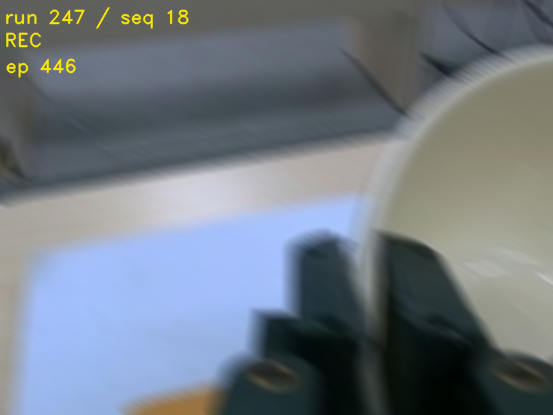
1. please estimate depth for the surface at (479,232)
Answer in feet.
about 0.4 feet
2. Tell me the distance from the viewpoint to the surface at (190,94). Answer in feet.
about 6.8 feet
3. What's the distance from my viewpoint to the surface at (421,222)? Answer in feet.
about 0.4 feet
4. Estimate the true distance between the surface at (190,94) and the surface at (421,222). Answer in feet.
about 6.6 feet
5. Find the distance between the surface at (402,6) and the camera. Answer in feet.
about 5.5 feet
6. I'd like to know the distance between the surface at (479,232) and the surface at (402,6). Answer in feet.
about 5.5 feet
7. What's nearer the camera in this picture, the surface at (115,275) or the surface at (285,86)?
the surface at (115,275)
